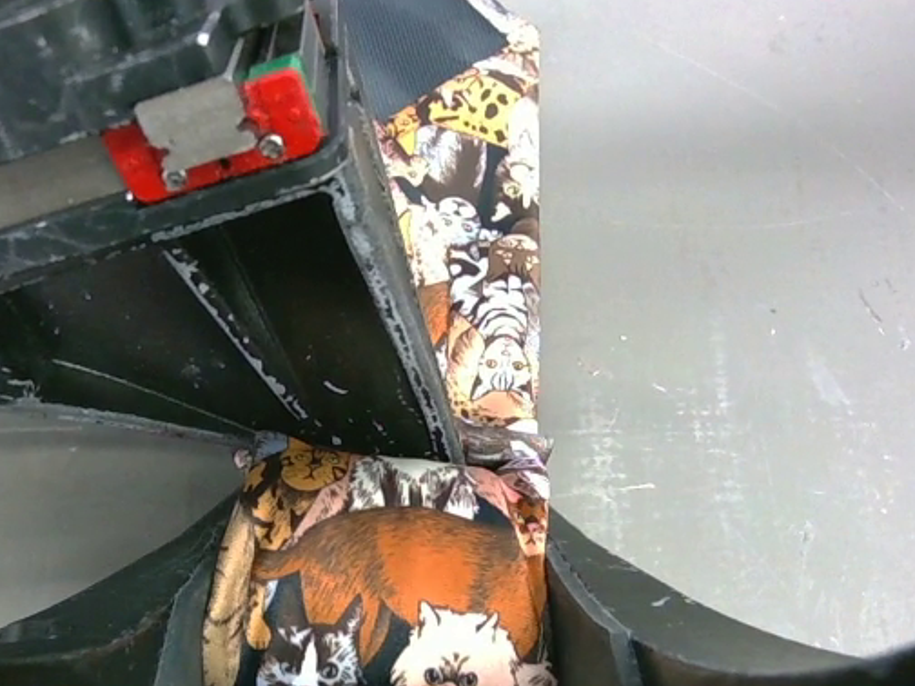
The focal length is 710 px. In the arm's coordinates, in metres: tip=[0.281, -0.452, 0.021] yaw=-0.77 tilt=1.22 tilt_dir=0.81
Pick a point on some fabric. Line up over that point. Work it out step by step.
Fabric: at (376, 634)
Spot straight below the gripper: (384, 500)
Error right in the image ~ 0.000 m
Error up in the image ~ -0.029 m
Image right, in the arm's axes = (cos(yaw), sin(yaw)) = (cos(-0.77), sin(-0.77)) = (0.718, -0.696)
Image up, in the arm's axes = (-sin(yaw), cos(yaw)) = (0.696, 0.718)
Move = error right * image right + error up * image up = 0.000 * (0.718, -0.696) + (-0.029) * (0.696, 0.718) = (-0.020, -0.021) m
Target = tip + move = (0.281, -0.452) + (-0.020, -0.021) = (0.261, -0.473) m
Distance to move = sqrt((-0.020)**2 + (-0.021)**2) = 0.029 m
Lined up to begin with (within 0.02 m)? 0.029 >= 0.02, so no
